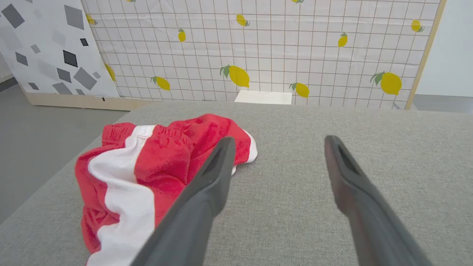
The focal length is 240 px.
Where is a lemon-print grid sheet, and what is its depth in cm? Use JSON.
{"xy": [312, 24], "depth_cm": 80.5}
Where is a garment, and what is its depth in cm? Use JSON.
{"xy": [135, 172], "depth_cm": 19.5}
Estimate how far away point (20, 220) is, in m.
0.26
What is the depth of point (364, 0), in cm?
74.5
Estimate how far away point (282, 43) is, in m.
0.85
